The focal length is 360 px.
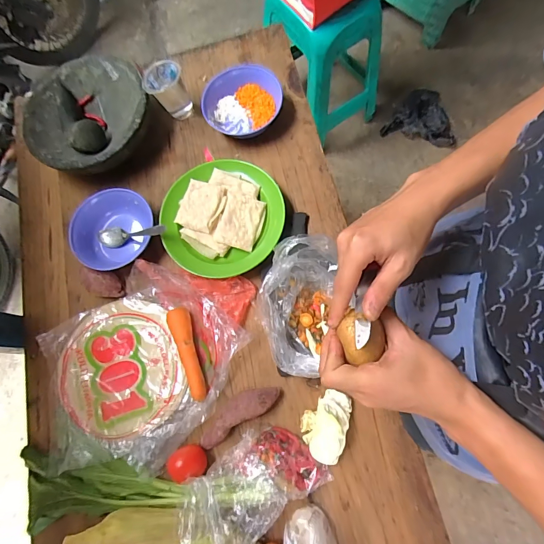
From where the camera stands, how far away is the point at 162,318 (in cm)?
62.2

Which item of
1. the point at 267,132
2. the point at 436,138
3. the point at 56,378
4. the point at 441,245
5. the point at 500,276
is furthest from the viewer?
the point at 436,138

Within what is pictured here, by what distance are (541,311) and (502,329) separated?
34mm

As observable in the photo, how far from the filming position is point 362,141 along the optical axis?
180.3 centimetres

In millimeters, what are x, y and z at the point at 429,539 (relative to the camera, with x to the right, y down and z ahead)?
(214, 362, 484)

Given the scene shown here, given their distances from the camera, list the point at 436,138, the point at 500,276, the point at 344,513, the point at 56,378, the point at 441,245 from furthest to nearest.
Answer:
1. the point at 436,138
2. the point at 56,378
3. the point at 344,513
4. the point at 441,245
5. the point at 500,276

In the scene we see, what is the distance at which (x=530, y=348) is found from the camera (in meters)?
0.217

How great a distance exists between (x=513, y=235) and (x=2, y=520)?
7.250 feet

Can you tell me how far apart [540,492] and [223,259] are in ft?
1.623

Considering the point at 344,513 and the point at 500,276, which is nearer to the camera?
the point at 500,276

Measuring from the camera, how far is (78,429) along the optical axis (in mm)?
580

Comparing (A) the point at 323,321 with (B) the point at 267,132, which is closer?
(A) the point at 323,321

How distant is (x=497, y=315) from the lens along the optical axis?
26.2cm

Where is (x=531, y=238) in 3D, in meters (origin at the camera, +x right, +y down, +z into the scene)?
(0.183, -0.023, 0.251)

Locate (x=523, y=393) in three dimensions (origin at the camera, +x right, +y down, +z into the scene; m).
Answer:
(0.158, 0.077, 0.225)

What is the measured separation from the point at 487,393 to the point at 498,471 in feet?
0.198

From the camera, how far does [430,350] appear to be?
1.055 ft

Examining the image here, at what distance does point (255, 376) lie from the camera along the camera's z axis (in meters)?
0.573

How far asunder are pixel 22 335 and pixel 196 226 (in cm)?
38.2

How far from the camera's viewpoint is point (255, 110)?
72.2 cm

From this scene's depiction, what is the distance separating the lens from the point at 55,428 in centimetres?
59.5

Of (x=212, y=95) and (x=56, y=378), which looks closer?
(x=56, y=378)

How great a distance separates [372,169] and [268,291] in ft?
4.587
